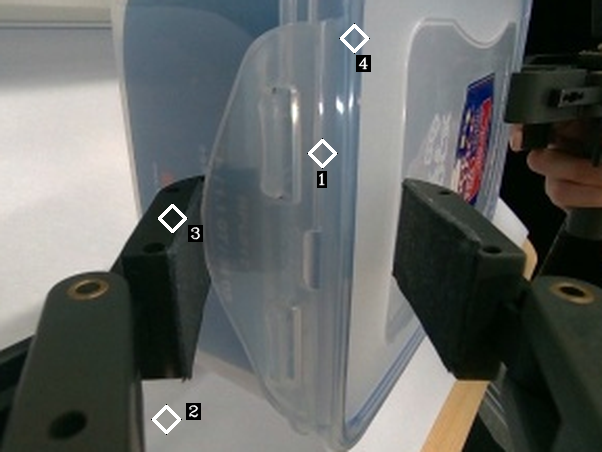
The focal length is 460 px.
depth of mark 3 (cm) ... 8.9
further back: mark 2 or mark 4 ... mark 2
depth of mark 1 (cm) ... 9.5
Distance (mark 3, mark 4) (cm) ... 5.1
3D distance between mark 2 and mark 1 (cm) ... 12.5
